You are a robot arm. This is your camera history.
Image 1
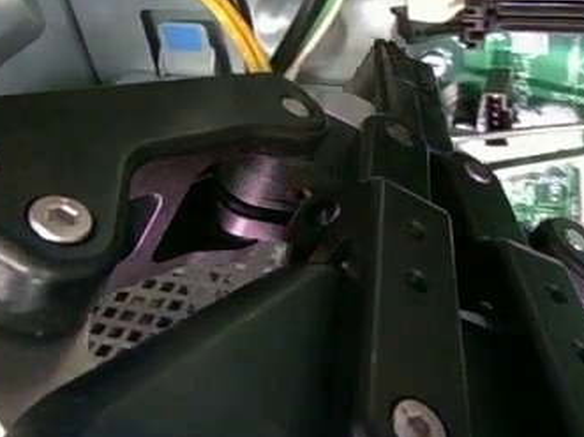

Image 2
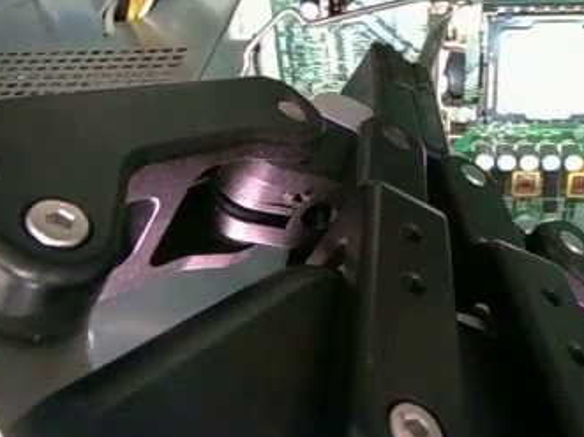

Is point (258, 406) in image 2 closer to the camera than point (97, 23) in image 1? Yes
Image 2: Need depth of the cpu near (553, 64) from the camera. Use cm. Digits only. 20.6
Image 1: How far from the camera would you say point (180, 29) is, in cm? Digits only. 20.3
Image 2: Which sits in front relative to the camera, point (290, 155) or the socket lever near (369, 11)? point (290, 155)
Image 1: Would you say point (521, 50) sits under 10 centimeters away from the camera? No
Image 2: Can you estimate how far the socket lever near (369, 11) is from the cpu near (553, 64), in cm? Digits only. 5.9
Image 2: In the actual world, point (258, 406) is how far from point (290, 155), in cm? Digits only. 4.8
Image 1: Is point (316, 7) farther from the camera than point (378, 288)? Yes
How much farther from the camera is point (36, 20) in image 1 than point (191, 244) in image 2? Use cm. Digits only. 9.4
